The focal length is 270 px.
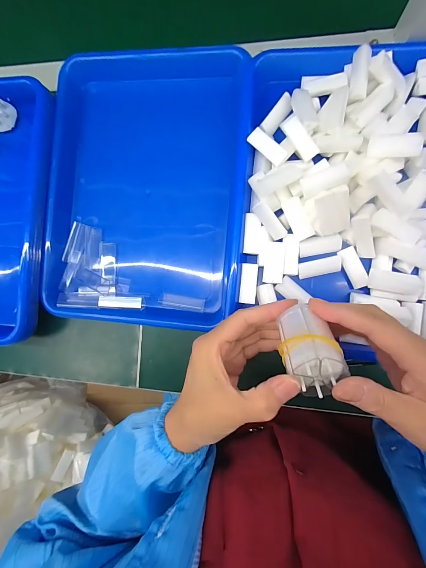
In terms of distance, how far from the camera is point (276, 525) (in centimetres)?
19.0

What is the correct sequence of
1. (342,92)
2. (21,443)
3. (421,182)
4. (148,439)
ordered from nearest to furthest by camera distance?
(148,439) < (421,182) < (342,92) < (21,443)

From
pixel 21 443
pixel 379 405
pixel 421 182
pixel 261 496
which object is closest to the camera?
pixel 379 405

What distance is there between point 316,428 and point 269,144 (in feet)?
1.086

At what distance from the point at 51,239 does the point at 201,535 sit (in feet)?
1.131

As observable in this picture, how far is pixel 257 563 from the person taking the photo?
16.9 centimetres

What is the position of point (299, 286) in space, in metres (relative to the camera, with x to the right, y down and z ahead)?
(0.098, 0.003, 0.310)

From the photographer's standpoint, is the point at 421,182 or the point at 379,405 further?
the point at 421,182

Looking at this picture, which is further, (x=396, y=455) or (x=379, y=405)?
(x=396, y=455)

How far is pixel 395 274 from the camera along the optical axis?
0.284m

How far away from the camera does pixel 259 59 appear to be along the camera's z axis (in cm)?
30.3

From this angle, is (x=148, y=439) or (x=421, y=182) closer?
(x=148, y=439)

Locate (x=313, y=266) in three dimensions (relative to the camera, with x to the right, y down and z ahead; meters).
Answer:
(0.112, -0.020, 0.307)

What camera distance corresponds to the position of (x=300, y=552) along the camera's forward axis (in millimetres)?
180

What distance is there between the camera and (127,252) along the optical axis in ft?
1.166

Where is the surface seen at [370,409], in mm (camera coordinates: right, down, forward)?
(105, 84, 183)

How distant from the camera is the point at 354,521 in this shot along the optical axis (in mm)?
197

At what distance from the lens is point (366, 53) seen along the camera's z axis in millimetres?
277

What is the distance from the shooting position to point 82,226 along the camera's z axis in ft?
1.176

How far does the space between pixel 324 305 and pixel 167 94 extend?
13.24 inches

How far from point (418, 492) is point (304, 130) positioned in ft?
1.122

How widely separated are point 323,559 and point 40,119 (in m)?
0.499

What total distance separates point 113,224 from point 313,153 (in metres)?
0.257
